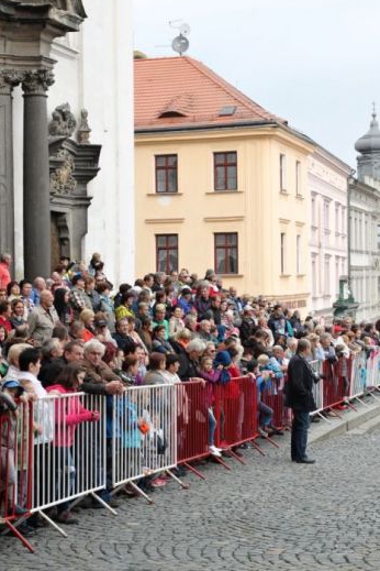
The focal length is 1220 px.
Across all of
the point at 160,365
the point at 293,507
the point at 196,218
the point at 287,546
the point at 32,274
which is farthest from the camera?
the point at 196,218

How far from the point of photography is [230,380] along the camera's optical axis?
1582 cm

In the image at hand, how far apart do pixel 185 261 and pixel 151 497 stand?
121ft

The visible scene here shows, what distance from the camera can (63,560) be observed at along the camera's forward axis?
935cm

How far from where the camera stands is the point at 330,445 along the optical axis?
59.3 feet

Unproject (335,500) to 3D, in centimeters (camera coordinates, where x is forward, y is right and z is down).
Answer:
(1242, 148, 218)

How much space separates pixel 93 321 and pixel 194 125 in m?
33.2

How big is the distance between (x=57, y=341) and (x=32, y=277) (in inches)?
342

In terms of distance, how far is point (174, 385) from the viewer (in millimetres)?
13716

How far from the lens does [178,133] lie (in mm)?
48454

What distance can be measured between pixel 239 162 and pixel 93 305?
30.0m

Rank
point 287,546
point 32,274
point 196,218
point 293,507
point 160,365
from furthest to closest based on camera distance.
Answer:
point 196,218
point 32,274
point 160,365
point 293,507
point 287,546

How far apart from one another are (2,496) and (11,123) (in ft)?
40.1

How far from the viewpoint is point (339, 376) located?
22.7m

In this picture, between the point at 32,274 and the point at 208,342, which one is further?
the point at 32,274

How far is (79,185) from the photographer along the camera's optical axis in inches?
999

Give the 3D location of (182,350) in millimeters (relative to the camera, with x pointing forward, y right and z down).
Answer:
(15730, -92, 833)

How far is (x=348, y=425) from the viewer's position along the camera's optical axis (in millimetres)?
20552

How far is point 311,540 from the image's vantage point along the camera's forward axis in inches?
399

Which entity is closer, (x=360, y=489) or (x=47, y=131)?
(x=360, y=489)

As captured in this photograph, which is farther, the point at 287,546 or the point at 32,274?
the point at 32,274

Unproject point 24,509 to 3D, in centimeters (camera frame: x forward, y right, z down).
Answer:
(1010, -137, 186)

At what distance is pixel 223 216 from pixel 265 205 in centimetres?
177
